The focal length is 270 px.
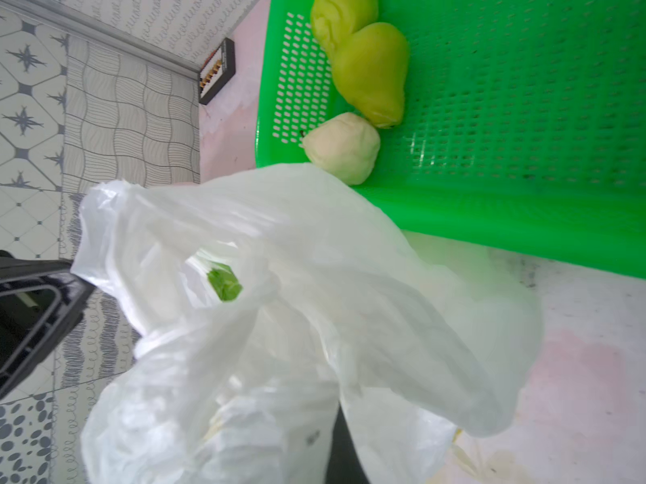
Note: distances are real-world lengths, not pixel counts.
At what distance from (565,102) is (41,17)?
2.770ft

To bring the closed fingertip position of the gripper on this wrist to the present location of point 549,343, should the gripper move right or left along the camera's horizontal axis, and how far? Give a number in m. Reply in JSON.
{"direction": "right", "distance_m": 0.173}

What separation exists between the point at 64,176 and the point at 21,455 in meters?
0.473

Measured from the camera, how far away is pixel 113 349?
1.826 feet

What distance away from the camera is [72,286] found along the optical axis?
0.133 meters

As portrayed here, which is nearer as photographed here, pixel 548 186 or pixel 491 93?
pixel 548 186

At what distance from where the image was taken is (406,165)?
11.32 inches

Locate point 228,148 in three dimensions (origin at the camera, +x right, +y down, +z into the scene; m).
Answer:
(-0.200, -0.183, 0.557)

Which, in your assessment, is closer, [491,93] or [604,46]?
[604,46]

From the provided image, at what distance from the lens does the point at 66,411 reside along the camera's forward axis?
1.645ft

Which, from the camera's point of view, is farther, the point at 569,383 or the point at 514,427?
the point at 514,427

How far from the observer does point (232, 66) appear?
0.534m

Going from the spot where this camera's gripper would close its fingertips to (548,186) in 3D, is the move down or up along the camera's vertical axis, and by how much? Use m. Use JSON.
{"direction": "up", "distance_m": 0.088}

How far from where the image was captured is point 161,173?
0.643 m

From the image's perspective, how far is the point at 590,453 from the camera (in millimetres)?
199

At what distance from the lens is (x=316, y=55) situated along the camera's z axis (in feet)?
1.069

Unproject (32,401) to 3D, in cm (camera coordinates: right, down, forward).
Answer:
(-52.1, 26.6, 46.8)

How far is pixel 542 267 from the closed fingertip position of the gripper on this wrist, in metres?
0.212

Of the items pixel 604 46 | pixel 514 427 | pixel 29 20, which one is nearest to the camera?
pixel 604 46

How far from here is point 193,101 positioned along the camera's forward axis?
71.2 cm

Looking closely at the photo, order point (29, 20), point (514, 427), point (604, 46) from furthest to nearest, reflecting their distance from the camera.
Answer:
point (29, 20)
point (514, 427)
point (604, 46)

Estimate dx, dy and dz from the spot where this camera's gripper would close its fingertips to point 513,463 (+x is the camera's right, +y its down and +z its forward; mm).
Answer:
(156, 117, 132)

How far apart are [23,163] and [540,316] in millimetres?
784

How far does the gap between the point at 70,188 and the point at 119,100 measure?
21.5 centimetres

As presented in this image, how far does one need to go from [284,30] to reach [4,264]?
31.2cm

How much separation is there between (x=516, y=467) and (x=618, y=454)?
0.216ft

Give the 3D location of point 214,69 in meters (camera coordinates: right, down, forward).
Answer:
(-0.235, -0.346, 0.566)
